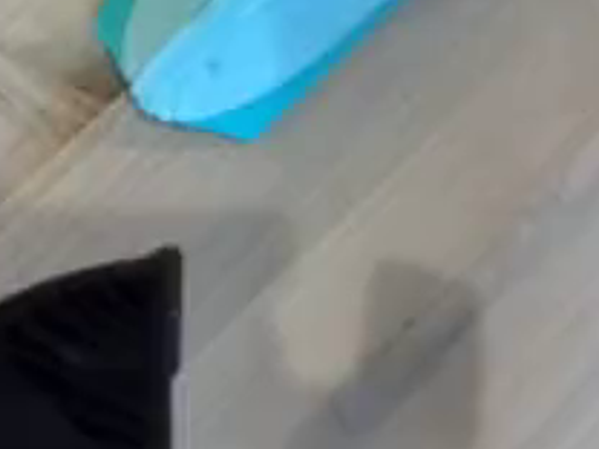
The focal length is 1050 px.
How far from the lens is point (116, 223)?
38.8 centimetres

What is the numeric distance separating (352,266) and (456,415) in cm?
7.0

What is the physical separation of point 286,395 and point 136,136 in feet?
0.370

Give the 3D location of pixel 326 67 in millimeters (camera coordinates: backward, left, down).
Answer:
(-403, -10, -60)

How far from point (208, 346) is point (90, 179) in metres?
0.077

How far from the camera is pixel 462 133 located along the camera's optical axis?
42.3 centimetres

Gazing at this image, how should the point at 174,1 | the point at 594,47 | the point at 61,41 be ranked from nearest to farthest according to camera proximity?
1. the point at 174,1
2. the point at 61,41
3. the point at 594,47

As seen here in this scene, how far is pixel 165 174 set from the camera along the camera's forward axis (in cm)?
39.4

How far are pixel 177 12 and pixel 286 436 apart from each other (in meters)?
0.163

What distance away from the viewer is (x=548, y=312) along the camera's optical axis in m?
0.425

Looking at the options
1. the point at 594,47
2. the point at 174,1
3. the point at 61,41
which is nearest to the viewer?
the point at 174,1

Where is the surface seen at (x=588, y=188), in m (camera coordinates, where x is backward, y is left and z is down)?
(-0.434, -0.114, -0.015)

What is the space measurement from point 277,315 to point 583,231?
128 millimetres

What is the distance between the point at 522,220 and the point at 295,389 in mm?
113

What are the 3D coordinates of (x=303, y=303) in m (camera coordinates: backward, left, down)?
(-0.402, -0.001, 0.030)

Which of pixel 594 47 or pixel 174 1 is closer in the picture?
pixel 174 1

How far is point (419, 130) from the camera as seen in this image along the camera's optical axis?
0.419 m

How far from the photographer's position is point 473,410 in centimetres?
41.4

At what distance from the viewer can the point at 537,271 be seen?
426 mm

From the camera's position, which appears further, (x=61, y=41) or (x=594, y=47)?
(x=594, y=47)

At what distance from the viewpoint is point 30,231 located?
0.380 metres

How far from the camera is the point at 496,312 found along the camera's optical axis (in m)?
0.420
